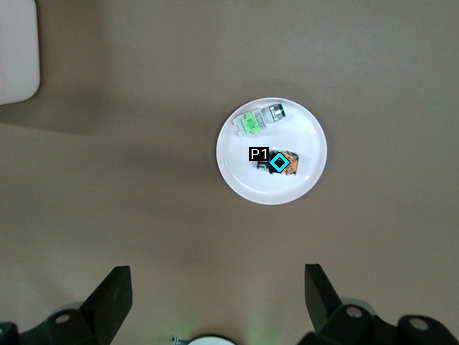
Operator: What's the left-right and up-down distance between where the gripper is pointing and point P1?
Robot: 8.3 cm to the right, 2.2 cm up
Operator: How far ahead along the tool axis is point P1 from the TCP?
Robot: 32.9 cm
